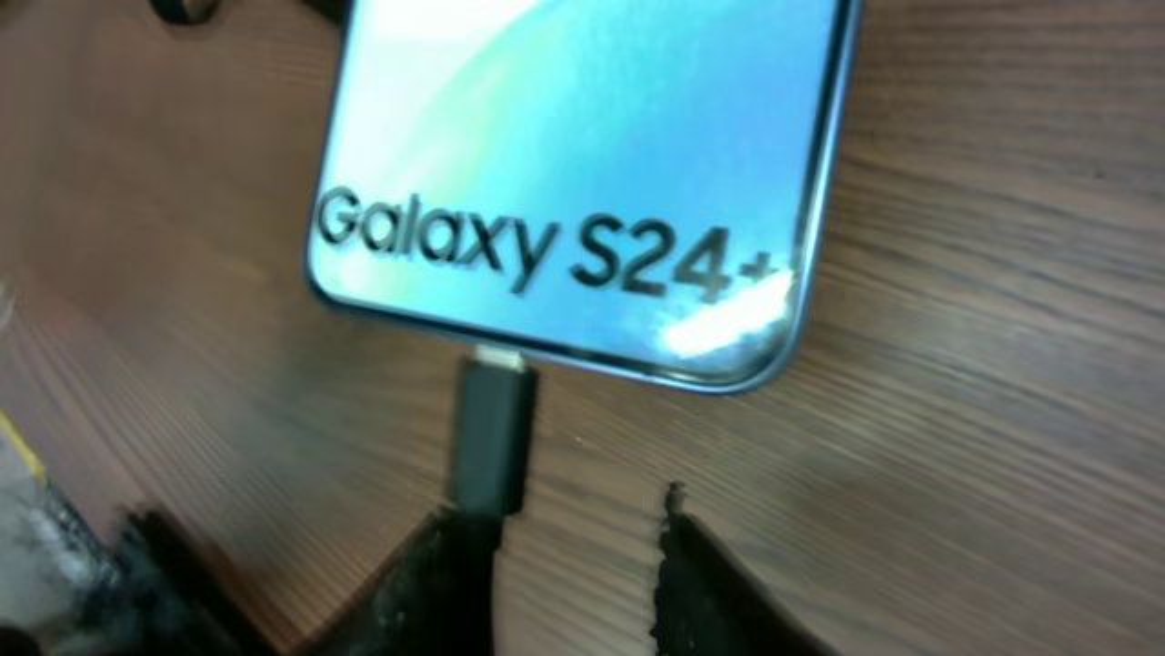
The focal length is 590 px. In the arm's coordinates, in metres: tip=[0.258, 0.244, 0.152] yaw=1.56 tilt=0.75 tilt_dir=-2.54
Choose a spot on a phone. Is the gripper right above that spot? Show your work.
Phone: pixel (568, 210)
Going straight down, the gripper lands at: (769, 473)
Error right in the image ~ 0.012 m (measured in the arm's xy plane; from this camera angle, the point appears left of the landing spot)
Error up in the image ~ 0.046 m
Image right, in the arm's axes = (cos(yaw), sin(yaw)) = (cos(1.56), sin(1.56)) = (0.011, 1.000)
Image up, in the arm's axes = (-sin(yaw), cos(yaw)) = (-1.000, 0.011)
Move = error right * image right + error up * image up = 0.012 * (0.011, 1.000) + 0.046 * (-1.000, 0.011) = (-0.046, 0.013) m
New position = tip + move = (0.258, 0.244) + (-0.046, 0.013) = (0.212, 0.257) m
Length of the move = sqrt((-0.046)**2 + 0.013**2) = 0.048 m
Lined up (within 0.02 m)? 0.048 >= 0.02, so no
